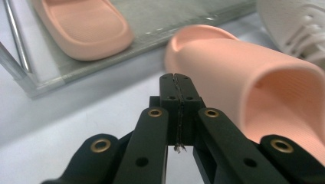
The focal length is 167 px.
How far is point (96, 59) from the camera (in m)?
0.19
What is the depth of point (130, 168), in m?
0.05
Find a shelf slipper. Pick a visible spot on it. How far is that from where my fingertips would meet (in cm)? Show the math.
Where the fingertips would meet: at (170, 84), depth ≈ 10.8 cm
Shelf slipper: at (84, 26), depth ≈ 19.2 cm
Forward = object depth - fingertip depth = 19.2 - 10.8 = 8.4 cm
Right of the fingertips ≈ -9.6 cm
Down from the fingertips ≈ -7.2 cm
Total distance = √(forward² + right² + down²) = √(8.4² + (-9.6)² + (-7.2)²) = 14.6 cm
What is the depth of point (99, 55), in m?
0.19
